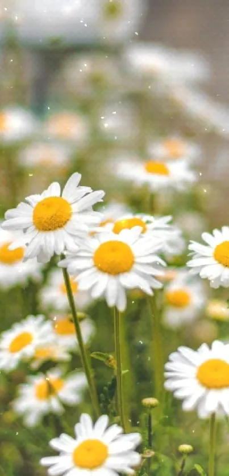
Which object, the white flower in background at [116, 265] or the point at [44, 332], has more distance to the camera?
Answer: The point at [44, 332].
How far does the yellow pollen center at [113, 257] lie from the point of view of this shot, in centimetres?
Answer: Around 46.2 centimetres.
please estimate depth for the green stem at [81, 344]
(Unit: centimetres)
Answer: Its depth is about 47.1 centimetres.
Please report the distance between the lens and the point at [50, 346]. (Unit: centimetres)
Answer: 56.5 centimetres from the camera.
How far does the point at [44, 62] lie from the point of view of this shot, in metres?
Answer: 0.696 metres.
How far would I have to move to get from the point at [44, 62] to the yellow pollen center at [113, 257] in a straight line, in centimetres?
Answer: Somewhere around 27.8 centimetres.
